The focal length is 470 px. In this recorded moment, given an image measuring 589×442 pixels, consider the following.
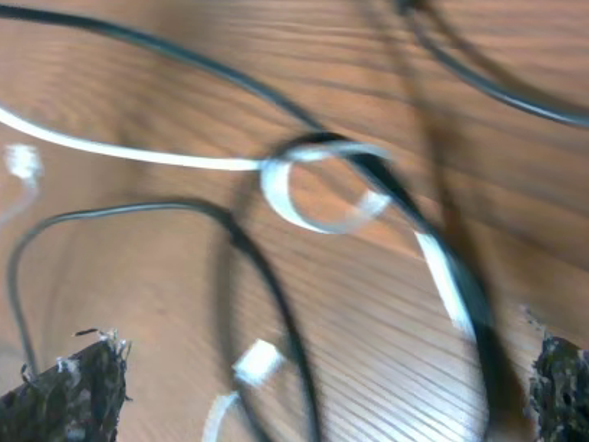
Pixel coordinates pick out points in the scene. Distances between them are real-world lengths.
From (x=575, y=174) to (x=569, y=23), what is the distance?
5.4cm

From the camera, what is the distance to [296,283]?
0.209 m

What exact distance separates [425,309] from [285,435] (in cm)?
8.1

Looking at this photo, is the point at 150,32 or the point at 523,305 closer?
the point at 523,305

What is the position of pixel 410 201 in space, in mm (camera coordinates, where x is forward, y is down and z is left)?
(179, -8, -45)

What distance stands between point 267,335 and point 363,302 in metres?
0.053

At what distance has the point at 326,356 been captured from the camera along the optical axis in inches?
7.46

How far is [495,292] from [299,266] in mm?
87

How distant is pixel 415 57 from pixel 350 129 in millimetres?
41

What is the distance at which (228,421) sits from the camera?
218mm

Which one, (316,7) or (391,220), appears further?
(316,7)

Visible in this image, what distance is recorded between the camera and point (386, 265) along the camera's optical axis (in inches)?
7.11

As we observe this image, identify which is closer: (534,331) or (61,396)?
(61,396)

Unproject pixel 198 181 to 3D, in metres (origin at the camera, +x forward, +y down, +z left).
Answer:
(0.276, -0.023, 0.055)

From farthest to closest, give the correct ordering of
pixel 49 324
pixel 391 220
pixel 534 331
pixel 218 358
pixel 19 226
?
pixel 19 226 > pixel 49 324 > pixel 218 358 > pixel 391 220 > pixel 534 331

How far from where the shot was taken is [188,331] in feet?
0.825

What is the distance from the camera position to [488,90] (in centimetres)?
16.8

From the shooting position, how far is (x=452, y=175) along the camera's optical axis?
0.557ft

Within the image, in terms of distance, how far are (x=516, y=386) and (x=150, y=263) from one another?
21.7cm

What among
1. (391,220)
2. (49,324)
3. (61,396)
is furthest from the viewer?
(49,324)

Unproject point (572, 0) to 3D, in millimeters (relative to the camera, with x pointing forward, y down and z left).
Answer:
(154, -76, -96)

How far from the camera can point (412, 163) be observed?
18.2 cm

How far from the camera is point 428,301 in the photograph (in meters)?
0.165
